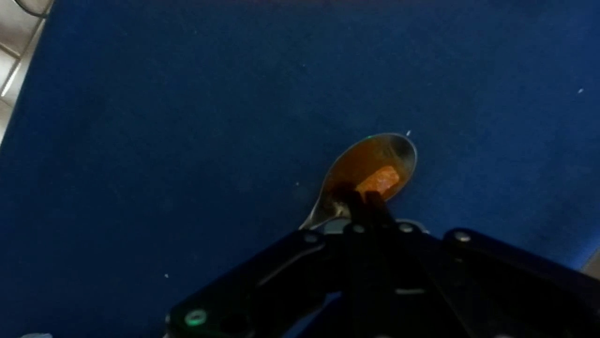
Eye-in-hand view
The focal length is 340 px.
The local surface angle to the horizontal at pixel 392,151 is 20 deg.
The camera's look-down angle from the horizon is 85 deg.
